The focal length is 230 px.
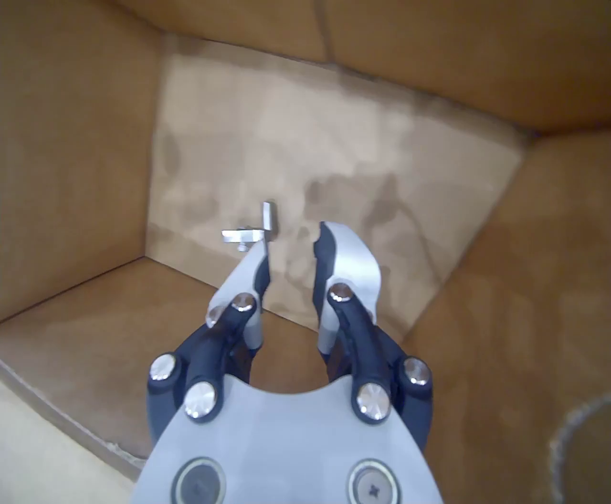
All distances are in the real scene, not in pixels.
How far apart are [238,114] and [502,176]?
207 mm

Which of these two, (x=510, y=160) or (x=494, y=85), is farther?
(x=510, y=160)

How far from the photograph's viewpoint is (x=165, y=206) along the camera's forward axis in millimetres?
229

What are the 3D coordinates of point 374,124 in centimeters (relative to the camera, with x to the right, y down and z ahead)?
(5.6, -8.7, 16.3)

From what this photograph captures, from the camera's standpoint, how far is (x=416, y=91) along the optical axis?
5.87 inches

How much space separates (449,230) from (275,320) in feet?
0.59

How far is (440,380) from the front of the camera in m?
0.14

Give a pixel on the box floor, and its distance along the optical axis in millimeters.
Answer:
(343, 143), 172 millimeters

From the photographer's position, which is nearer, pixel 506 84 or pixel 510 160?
pixel 506 84

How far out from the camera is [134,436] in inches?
4.50

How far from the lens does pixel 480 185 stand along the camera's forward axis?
0.518 feet

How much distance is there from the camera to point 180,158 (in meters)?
0.21

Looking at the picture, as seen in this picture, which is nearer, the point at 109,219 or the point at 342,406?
the point at 342,406

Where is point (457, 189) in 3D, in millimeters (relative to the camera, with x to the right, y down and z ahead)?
(119, -40, 162)

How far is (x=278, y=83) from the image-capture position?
0.17 metres

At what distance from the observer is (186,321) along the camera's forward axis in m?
0.20

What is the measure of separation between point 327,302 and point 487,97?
0.15 metres

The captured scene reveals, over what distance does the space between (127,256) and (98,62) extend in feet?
0.57
